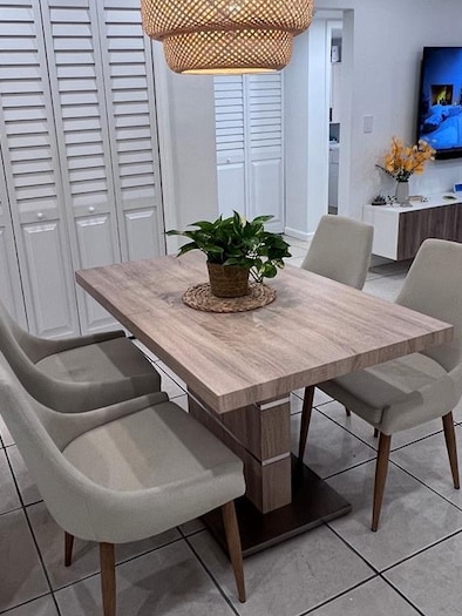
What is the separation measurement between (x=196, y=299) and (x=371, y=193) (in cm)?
324

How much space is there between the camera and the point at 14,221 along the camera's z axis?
3.10m

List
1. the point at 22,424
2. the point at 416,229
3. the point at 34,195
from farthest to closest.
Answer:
1. the point at 416,229
2. the point at 34,195
3. the point at 22,424

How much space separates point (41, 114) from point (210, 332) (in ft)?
6.46

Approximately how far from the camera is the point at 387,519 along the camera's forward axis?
6.78 ft

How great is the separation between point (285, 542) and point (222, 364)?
79cm

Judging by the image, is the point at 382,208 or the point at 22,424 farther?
the point at 382,208

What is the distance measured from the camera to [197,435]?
1713 millimetres

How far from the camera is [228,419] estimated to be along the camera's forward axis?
6.93ft

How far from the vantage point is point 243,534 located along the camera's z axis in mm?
1940

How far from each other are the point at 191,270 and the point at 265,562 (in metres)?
1.22

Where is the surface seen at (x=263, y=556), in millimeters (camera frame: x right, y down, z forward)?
(105, 832, 1911)

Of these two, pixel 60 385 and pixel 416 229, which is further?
pixel 416 229

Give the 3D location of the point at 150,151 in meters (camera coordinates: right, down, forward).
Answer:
(-0.50, -0.97, 3.38)

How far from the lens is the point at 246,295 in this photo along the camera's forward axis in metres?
2.09

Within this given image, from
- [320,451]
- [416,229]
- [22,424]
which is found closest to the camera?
[22,424]

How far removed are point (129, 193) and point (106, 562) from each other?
2.38 metres

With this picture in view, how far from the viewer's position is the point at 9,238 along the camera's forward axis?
3.11 metres

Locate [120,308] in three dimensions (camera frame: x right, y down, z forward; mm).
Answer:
(-410, -2, 2029)

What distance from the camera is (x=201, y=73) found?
191 cm

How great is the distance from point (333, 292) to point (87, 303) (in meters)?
1.83

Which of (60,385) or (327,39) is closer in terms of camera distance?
(60,385)

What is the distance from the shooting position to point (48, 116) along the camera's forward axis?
9.97 feet
